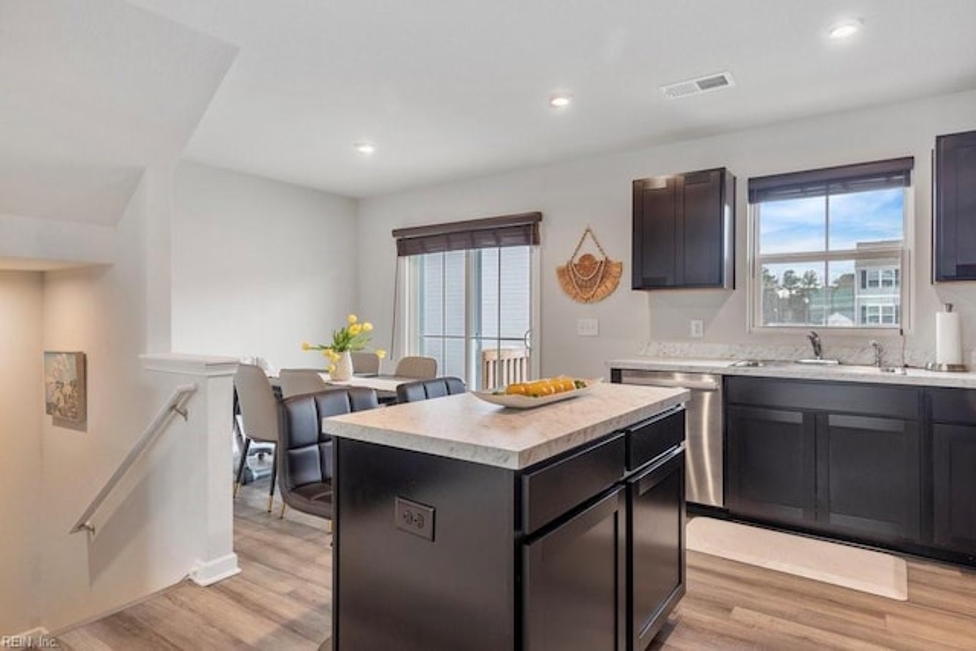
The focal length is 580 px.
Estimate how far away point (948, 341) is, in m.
3.148
